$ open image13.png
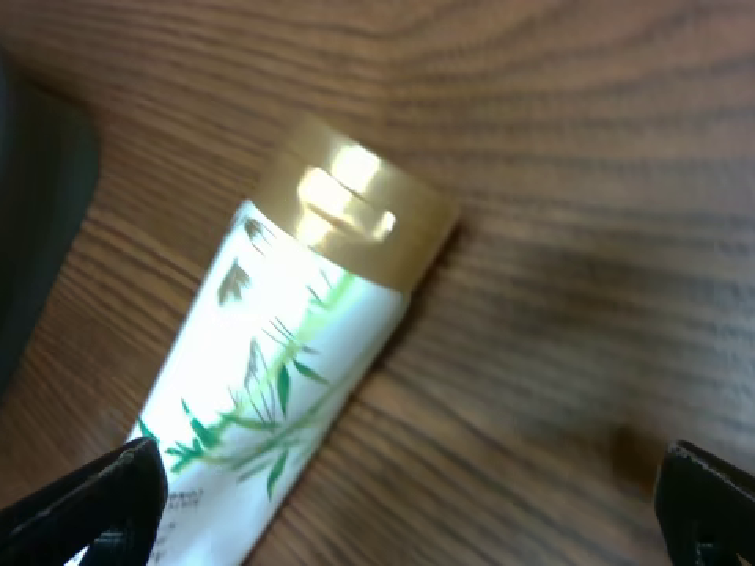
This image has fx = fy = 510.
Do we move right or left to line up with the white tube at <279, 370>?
left
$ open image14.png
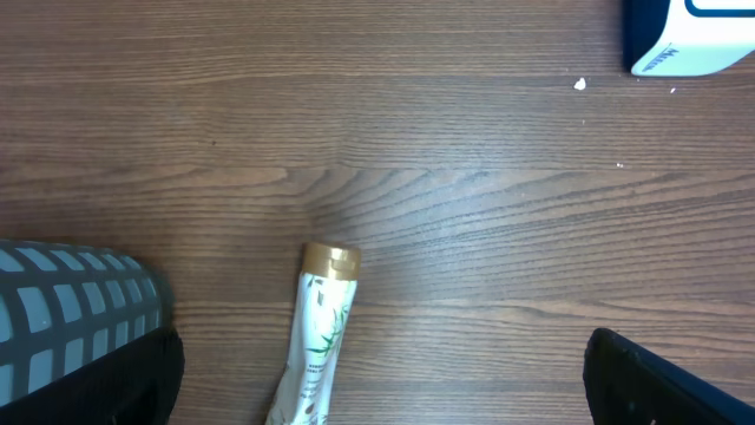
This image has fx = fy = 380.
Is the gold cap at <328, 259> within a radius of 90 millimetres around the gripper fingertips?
no
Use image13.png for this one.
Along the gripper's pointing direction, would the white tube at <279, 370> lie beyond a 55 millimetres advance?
no
